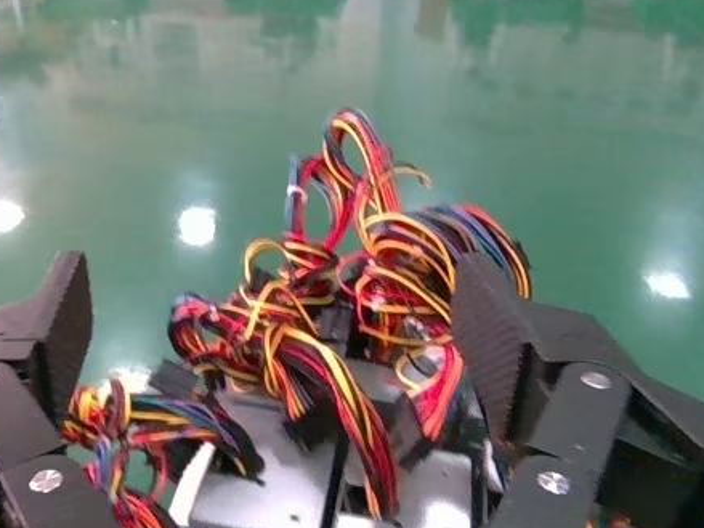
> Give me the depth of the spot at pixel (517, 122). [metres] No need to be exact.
Roughly 3.5 m.
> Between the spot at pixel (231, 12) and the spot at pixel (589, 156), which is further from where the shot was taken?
The spot at pixel (231, 12).
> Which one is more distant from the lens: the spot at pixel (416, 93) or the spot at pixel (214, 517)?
The spot at pixel (416, 93).
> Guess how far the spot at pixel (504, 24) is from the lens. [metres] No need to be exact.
Roughly 4.7 m.
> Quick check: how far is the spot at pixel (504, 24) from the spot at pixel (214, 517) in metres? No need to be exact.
Roughly 4.8 m.
